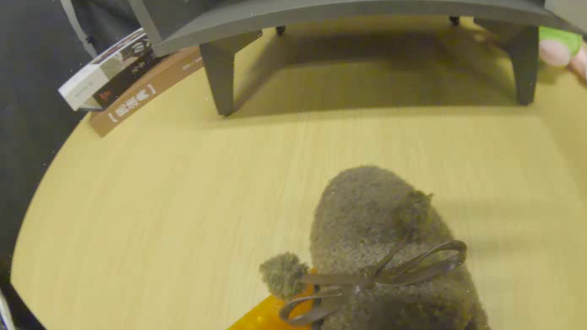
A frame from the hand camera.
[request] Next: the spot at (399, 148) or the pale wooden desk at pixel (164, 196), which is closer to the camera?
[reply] the spot at (399, 148)
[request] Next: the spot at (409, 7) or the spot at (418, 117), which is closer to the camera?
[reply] the spot at (409, 7)
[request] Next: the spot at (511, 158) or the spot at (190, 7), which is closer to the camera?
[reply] the spot at (511, 158)
